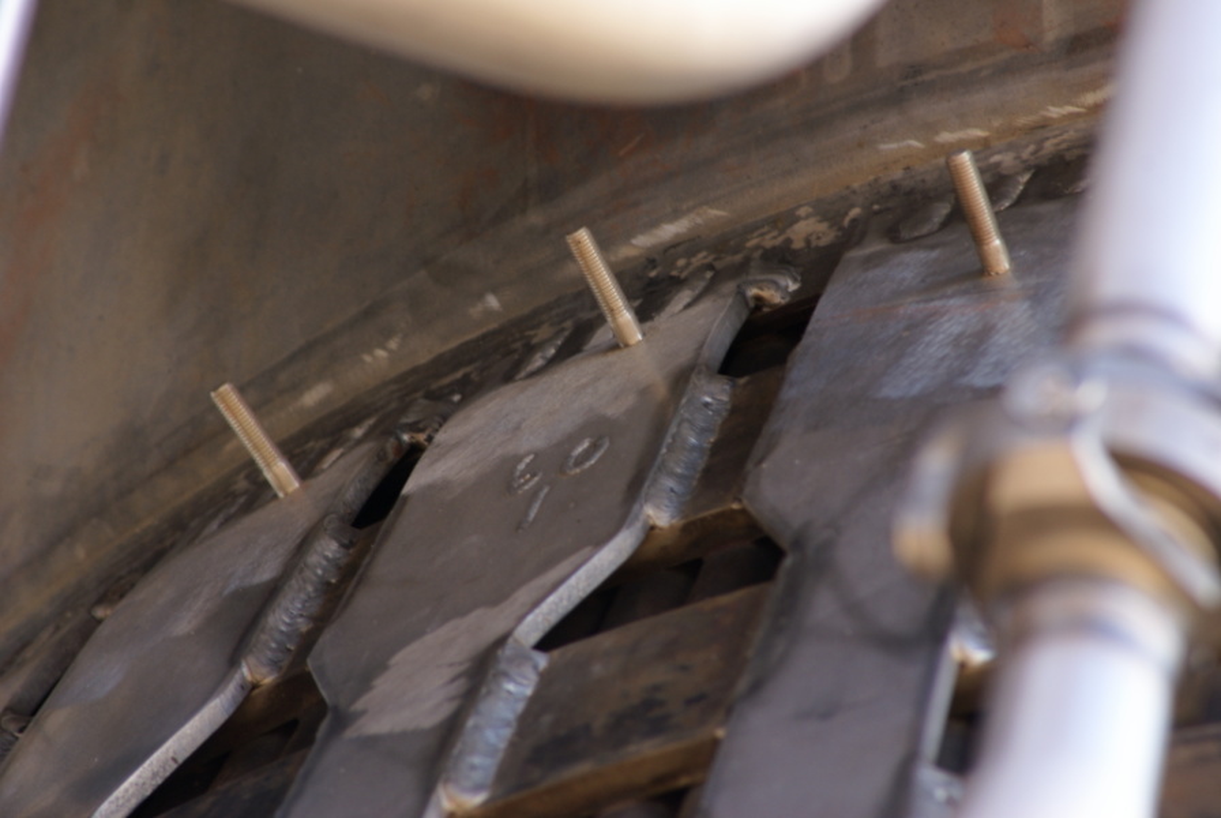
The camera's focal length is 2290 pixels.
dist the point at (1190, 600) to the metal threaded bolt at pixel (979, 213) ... 29.2 cm
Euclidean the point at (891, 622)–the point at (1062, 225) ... 18.5 cm
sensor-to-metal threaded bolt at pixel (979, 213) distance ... 67.3 cm
